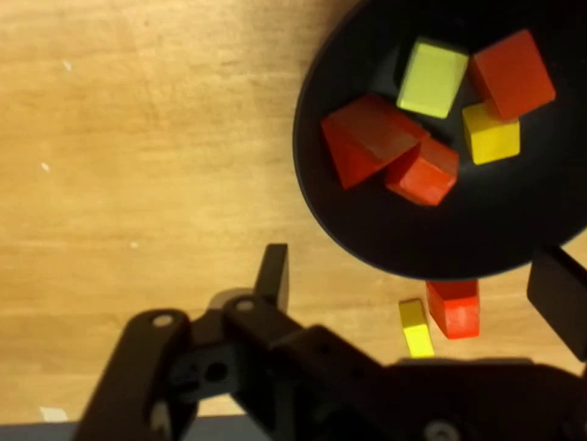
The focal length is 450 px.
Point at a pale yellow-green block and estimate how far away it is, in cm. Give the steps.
Position in the image: (433, 79)
Edges: (421, 113), (443, 46)
Apparent size = sqrt((443 - 421)^2 + (113 - 46)^2) = 71 px
True size ≈ 3.5 cm
Depth = focal length * true size / apparent size = 450 * 3.5 / 71 = 22.2 cm
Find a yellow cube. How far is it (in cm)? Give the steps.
Position in the image: (492, 138)
Edges: (485, 104), (499, 159)
Apparent size = sqrt((499 - 485)^2 + (159 - 104)^2) = 57 px
True size ≈ 3.3 cm
Depth = focal length * true size / apparent size = 450 * 3.3 / 57 = 26.1 cm
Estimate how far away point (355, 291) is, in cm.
35.4
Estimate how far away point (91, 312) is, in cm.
36.5
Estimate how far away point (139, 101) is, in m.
0.268
